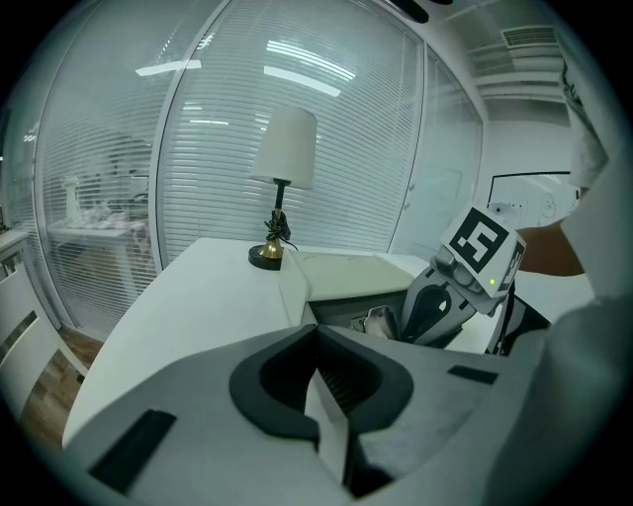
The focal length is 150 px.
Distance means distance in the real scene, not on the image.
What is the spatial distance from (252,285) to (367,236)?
58.4 cm

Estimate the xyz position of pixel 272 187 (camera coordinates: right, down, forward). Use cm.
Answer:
(-15.8, -23.9, 50.3)

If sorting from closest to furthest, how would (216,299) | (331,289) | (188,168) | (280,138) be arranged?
1. (331,289)
2. (216,299)
3. (280,138)
4. (188,168)

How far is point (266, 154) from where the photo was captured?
26.6 cm

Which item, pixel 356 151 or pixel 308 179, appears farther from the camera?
pixel 356 151

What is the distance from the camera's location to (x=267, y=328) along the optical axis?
203 mm

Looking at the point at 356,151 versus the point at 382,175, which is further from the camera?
the point at 382,175

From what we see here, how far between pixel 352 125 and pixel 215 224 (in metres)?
0.669

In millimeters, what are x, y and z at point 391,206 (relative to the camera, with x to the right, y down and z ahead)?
(381, -239, 693)

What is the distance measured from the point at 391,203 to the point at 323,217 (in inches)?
14.59

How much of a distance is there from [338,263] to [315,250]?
307 mm

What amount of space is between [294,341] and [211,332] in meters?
0.169

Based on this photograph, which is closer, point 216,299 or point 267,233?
point 216,299

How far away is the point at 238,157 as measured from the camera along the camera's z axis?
42.7cm

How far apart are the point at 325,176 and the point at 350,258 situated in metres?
0.387

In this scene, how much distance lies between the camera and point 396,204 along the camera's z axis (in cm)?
69.7

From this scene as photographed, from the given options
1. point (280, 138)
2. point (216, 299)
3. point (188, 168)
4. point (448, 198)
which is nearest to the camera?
point (216, 299)

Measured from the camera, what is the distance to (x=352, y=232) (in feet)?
2.216

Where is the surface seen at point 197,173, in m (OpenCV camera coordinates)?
(-0.408, -0.274, 0.397)

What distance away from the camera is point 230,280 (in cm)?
29.1

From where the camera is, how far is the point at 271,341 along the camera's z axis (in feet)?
0.254

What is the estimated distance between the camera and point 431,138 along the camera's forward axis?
0.609m

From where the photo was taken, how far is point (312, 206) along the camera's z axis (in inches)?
22.60
